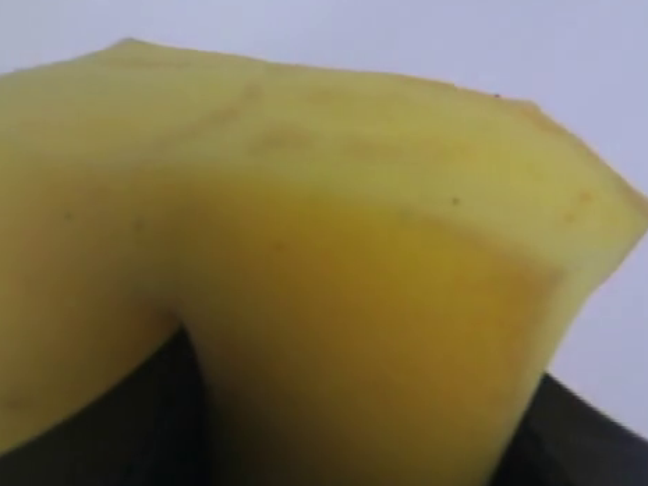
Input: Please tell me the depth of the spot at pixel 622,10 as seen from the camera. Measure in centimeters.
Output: 23.0 cm.
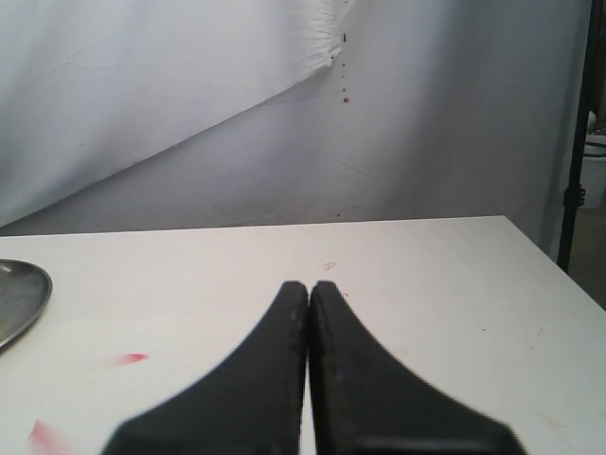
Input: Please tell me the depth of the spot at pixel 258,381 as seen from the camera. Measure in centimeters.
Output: 7.0 cm.
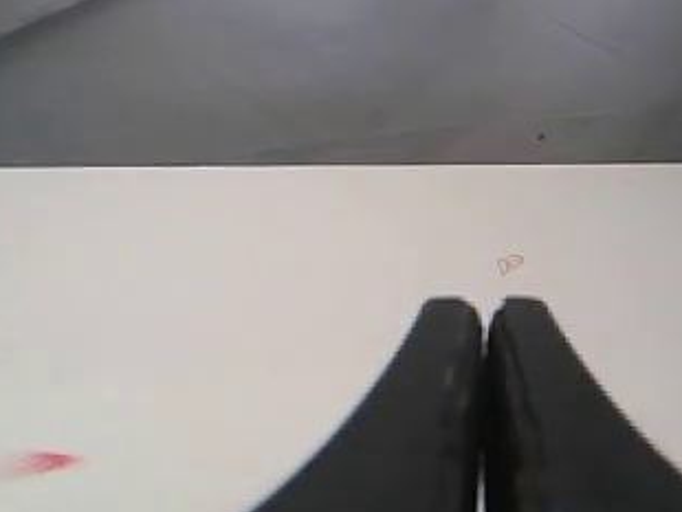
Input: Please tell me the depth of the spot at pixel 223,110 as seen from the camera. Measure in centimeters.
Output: 86.7 cm.
